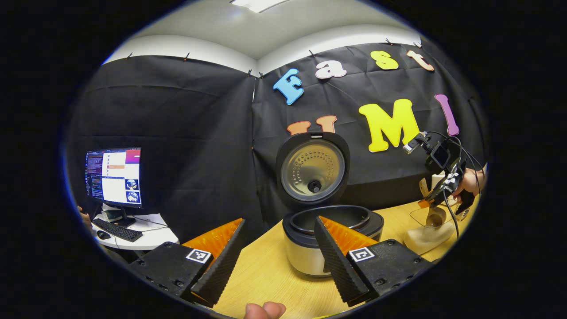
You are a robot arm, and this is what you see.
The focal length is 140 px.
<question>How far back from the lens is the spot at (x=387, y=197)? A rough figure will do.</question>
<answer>Somewhere near 56 cm.</answer>
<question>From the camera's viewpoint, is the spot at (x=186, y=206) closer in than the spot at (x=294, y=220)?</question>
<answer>no</answer>
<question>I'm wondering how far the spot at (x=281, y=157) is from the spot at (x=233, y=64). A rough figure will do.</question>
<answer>Around 166 cm, point to point.</answer>
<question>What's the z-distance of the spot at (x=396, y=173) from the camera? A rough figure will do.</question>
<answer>The camera is 53 cm from the spot at (x=396, y=173).</answer>
